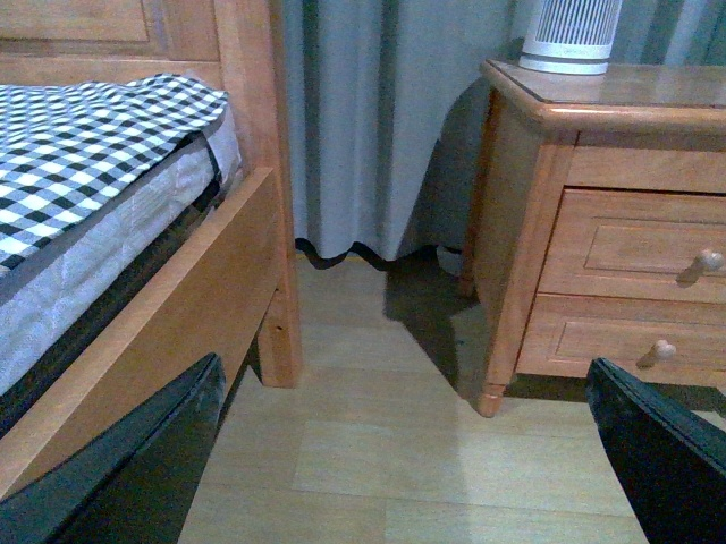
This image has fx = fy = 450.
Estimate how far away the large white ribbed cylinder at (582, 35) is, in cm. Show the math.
Actual size: about 11.6 cm
Edges: (528, 33), (613, 37)
Size in pixels = sqrt((613 - 528)^2 + (37 - 33)^2) = 85 px
Depth = focal length * actual size / size in pixels = 450 * 11.6 / 85 = 61.4 cm
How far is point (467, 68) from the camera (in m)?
0.86
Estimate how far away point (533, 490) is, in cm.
60.9
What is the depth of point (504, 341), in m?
0.62
